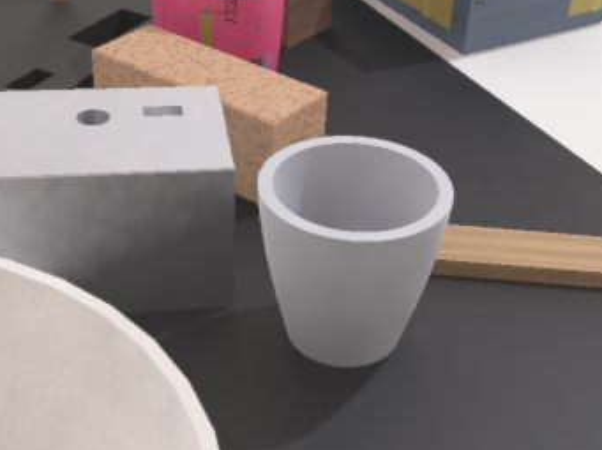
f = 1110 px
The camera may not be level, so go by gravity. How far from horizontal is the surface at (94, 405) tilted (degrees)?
66°
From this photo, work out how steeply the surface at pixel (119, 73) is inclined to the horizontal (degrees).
89°
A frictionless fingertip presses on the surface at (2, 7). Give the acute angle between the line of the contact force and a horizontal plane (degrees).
90°
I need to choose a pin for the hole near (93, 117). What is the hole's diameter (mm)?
9 mm
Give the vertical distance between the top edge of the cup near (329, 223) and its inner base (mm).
43 mm
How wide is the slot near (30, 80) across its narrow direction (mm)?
8 mm
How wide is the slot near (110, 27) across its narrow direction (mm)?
15 mm
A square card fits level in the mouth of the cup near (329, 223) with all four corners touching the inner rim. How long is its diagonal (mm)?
42 mm
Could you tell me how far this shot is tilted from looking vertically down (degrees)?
56°
